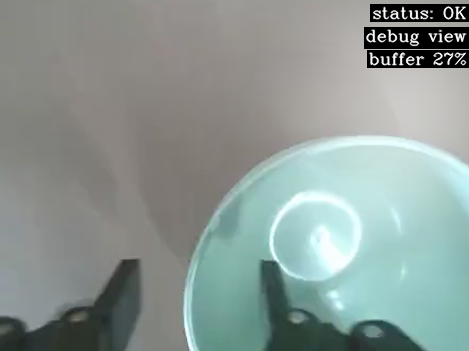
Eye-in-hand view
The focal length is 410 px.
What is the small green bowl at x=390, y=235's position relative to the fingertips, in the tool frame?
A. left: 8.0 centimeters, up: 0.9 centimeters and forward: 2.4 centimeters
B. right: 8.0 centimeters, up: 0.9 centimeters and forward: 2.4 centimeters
B
